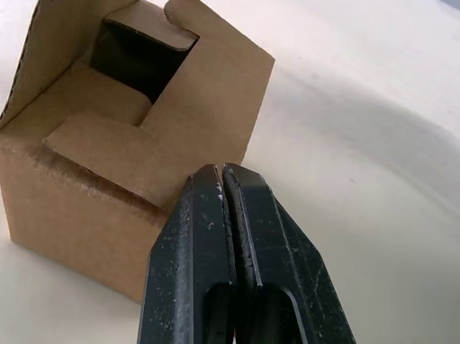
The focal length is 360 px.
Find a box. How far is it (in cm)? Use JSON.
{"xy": [135, 93], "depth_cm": 11.0}
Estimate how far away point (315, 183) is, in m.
0.193
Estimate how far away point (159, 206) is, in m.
0.088
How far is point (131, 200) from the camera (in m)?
0.090
